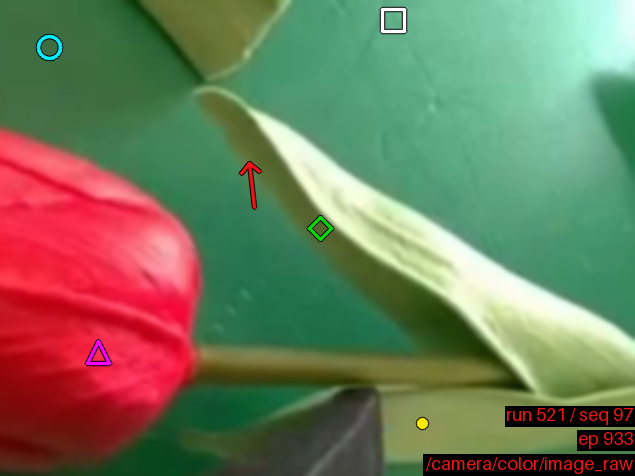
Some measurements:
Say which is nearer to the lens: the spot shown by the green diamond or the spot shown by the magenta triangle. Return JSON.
{"estimate": "spot shown by the magenta triangle"}
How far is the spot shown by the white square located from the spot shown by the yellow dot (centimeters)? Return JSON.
{"estimate_cm": 6.9}
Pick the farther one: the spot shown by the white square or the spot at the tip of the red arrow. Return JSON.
{"estimate": "spot shown by the white square"}
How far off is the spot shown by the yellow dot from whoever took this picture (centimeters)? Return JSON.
{"estimate_cm": 11.4}
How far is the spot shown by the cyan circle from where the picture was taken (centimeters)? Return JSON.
{"estimate_cm": 11.6}
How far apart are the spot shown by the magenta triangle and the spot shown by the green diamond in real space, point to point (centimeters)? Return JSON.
{"estimate_cm": 3.3}
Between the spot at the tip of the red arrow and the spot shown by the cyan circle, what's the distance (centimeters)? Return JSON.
{"estimate_cm": 2.7}
